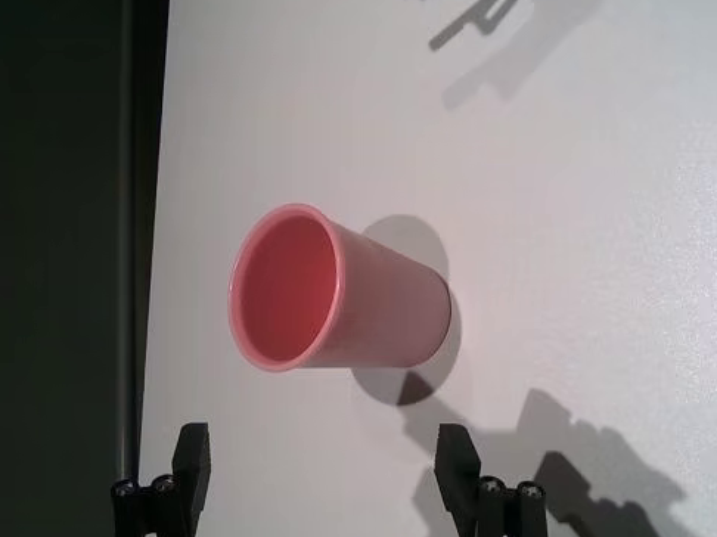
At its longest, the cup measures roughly 0.101 meters.
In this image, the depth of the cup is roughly 0.208 meters.
